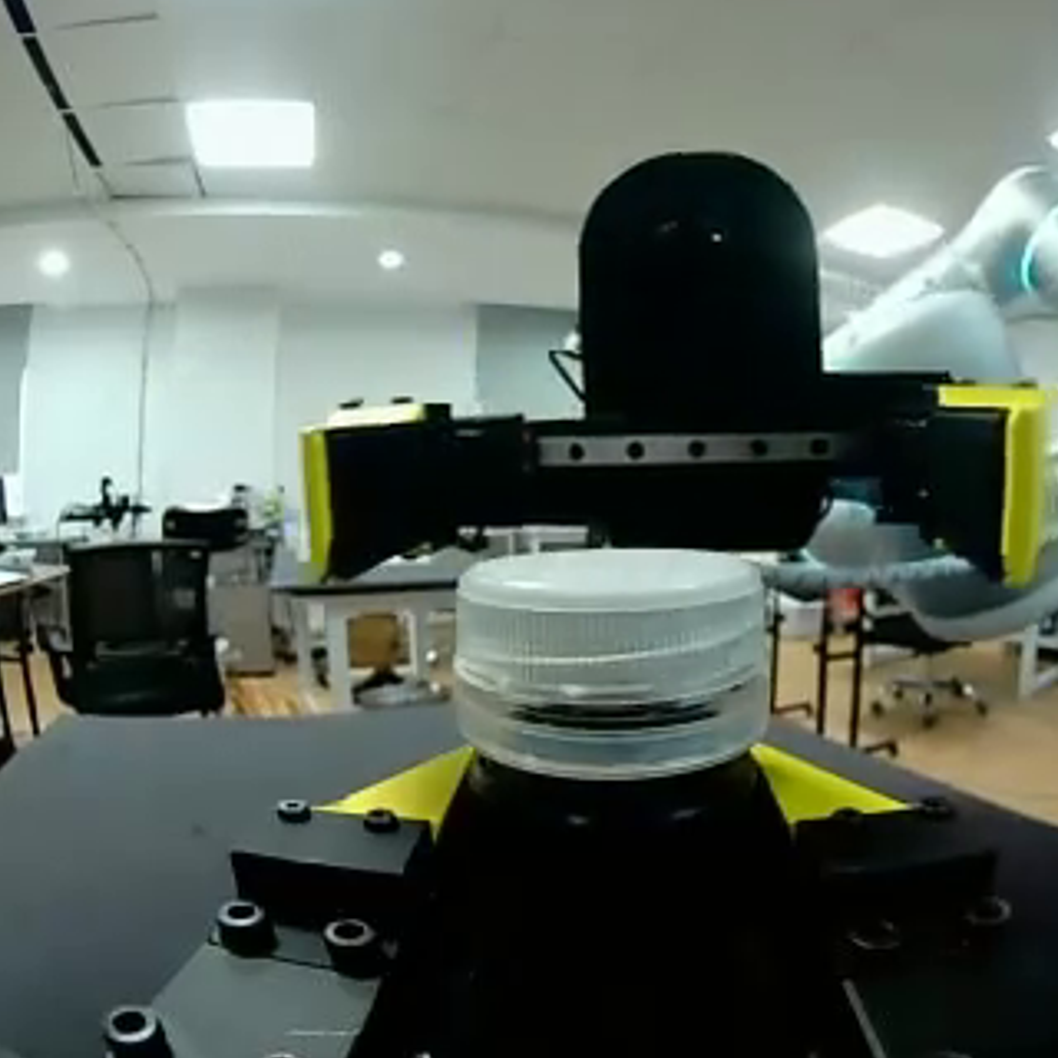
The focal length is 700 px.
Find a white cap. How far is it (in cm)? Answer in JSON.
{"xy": [610, 662], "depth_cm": 8.4}
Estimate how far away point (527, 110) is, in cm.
206.2
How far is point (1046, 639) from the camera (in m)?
3.421
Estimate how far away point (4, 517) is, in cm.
252.4
